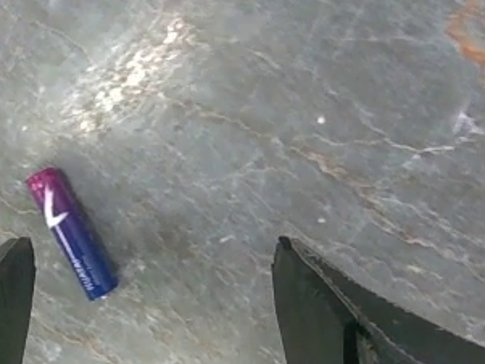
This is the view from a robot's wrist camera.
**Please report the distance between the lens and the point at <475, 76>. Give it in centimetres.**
Approximately 18.2 cm.

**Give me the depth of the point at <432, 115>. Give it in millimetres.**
About 184 mm from the camera.

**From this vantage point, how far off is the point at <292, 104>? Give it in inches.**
7.4 in.

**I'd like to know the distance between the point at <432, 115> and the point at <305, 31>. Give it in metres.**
roughly 0.043 m

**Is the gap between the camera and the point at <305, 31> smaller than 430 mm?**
Yes

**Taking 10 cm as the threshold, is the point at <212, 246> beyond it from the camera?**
Yes

